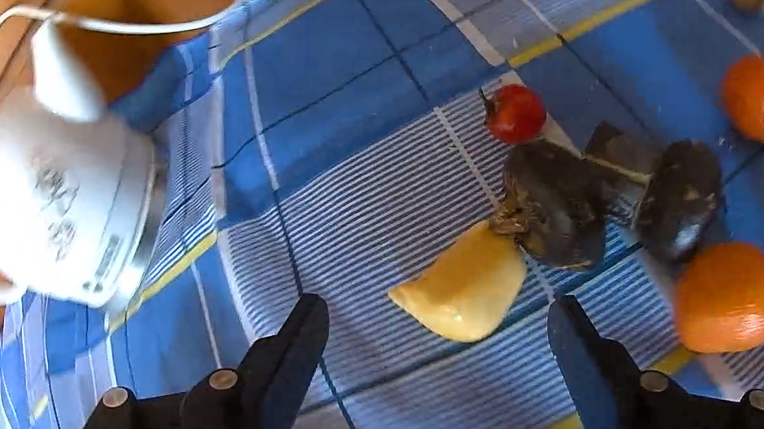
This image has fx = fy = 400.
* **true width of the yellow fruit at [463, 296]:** 0.04 m
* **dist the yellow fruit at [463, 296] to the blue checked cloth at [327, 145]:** 0.12 m
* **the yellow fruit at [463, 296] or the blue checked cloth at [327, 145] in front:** the yellow fruit
